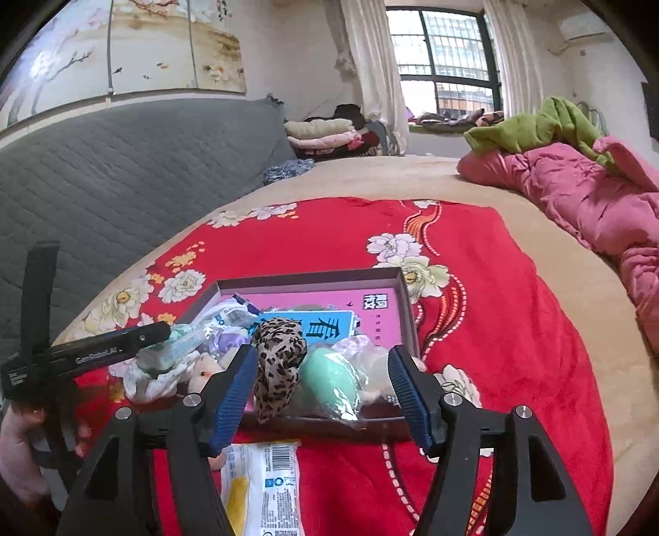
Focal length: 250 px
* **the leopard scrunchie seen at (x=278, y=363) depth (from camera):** 14.5 centimeters
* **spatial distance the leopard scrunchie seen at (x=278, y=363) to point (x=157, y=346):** 14.8 centimeters
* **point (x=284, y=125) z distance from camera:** 164.1 centimeters
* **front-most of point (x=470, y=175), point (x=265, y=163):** point (x=470, y=175)
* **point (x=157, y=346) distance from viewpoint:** 20.3 centimeters
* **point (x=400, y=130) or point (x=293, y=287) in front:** point (x=293, y=287)
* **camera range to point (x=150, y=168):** 66.1 centimeters
